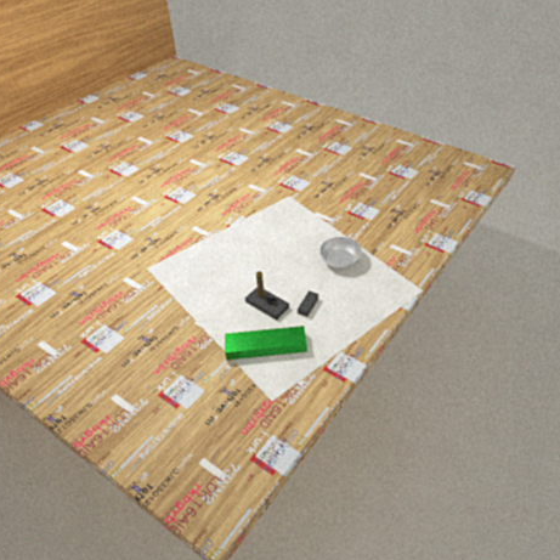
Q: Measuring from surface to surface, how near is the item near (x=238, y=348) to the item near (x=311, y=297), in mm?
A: around 36 mm
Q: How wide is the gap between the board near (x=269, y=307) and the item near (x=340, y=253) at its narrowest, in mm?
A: around 119 mm
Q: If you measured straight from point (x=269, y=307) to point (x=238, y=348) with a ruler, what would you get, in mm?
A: around 107 mm
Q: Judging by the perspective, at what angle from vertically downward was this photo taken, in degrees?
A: around 45°
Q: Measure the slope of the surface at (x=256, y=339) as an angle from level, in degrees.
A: around 0°
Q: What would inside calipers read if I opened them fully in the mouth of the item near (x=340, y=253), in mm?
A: around 81 mm
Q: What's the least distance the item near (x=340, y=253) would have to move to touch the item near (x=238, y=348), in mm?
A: around 157 mm
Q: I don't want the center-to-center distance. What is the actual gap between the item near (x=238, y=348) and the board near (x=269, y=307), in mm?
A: around 35 mm
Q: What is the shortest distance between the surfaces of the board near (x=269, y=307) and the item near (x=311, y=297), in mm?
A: around 19 mm
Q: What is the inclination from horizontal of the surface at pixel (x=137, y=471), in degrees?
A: around 0°
